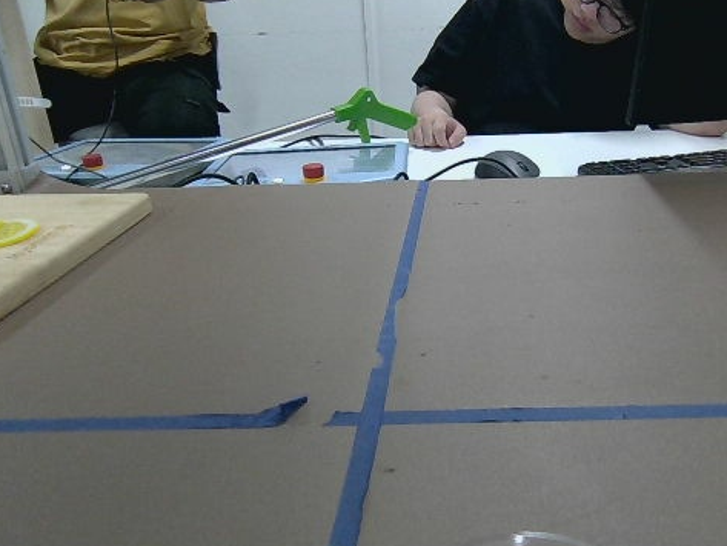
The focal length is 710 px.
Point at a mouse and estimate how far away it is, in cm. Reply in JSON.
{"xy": [511, 163], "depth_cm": 103.2}
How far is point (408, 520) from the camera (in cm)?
26.3
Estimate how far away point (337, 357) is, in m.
0.38
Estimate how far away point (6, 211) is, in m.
0.57
